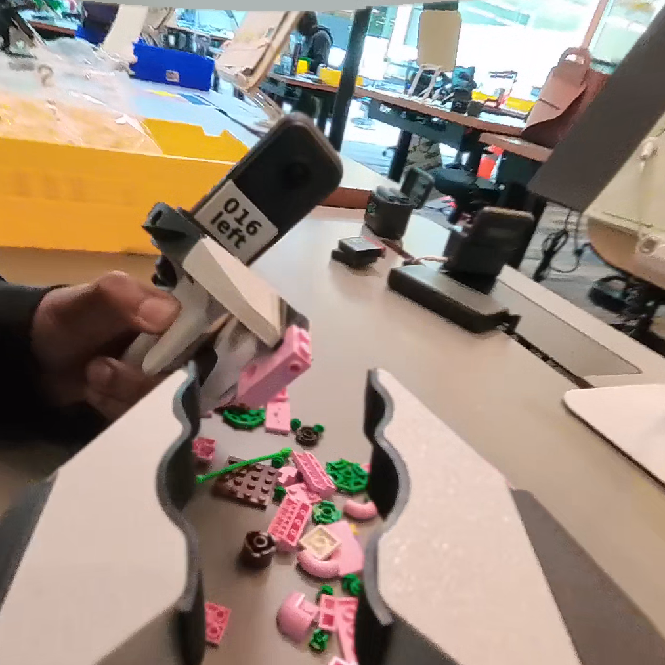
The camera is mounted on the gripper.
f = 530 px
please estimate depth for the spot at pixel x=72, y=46 around 71 in
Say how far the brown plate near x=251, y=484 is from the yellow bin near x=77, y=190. around 14 in
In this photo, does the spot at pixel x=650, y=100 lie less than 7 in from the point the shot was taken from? nope
